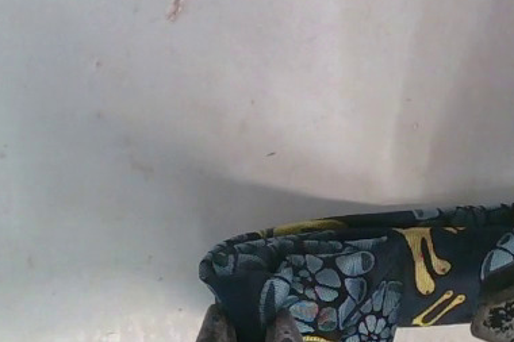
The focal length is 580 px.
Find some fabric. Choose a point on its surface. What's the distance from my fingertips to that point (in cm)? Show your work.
Where the fingertips would meet: pixel (256, 320), depth ~ 14.9 cm
Fabric: pixel (368, 273), depth ~ 17.0 cm
Ahead = object depth - fingertip depth = 17.0 - 14.9 = 2.1 cm
Right of the fingertips ~ 3.2 cm
Down from the fingertips ~ -1.1 cm
Straight-line distance = sqrt(ahead**2 + right**2 + down**2) = sqrt(2.1**2 + 3.2**2 + (-1.1)**2) = 4.0 cm
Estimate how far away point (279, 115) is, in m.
0.171
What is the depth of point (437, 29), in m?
0.182
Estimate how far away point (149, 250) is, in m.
0.168
